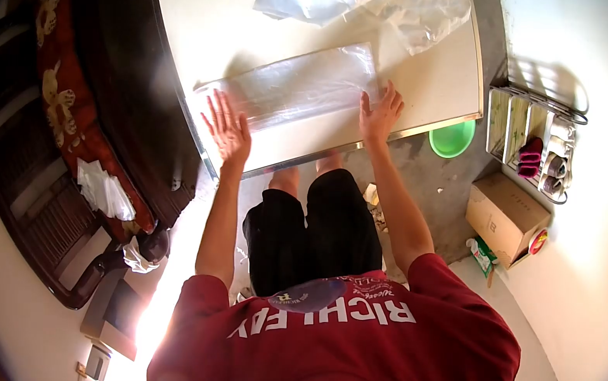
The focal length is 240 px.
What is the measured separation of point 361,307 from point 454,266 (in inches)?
71.27

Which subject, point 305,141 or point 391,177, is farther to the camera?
point 305,141

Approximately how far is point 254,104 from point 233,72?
9.1cm

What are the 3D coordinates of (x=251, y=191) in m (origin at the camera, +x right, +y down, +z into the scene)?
(-0.278, 0.007, 1.244)

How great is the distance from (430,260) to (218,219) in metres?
0.382

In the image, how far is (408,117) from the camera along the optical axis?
55.2 centimetres

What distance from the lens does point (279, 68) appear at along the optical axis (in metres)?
0.474

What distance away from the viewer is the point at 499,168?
1.246 m

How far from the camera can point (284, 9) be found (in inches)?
15.66

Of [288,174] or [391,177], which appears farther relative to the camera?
[288,174]

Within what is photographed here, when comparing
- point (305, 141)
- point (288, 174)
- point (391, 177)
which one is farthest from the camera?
point (288, 174)

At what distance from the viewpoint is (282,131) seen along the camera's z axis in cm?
55.2

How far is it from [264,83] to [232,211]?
0.288 m

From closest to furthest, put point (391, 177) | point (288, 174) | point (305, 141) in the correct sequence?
point (391, 177) → point (305, 141) → point (288, 174)

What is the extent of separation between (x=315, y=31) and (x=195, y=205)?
45.19 inches

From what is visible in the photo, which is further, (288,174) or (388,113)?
(288,174)

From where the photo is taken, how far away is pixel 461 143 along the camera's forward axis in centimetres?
111.9

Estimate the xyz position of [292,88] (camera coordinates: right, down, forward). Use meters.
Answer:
(-0.029, -0.227, 0.500)

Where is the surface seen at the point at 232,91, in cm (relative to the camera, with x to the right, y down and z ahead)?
(-16.5, -22.1, 49.2)

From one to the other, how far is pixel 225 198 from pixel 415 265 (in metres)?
0.371

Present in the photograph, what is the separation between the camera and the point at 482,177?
1348 millimetres

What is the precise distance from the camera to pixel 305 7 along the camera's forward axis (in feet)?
1.295

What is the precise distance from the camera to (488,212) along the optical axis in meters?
1.205
